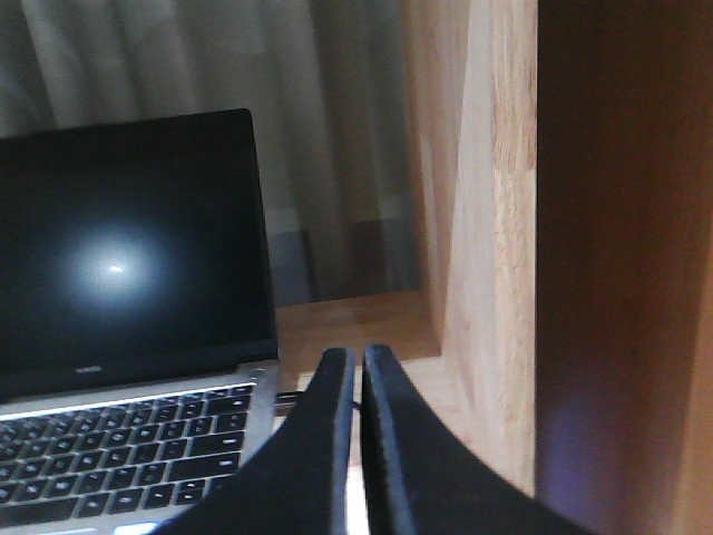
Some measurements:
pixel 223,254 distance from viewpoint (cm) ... 47.4
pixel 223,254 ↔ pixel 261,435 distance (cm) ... 16.1
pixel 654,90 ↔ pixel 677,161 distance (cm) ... 4.1
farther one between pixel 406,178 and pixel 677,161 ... pixel 406,178
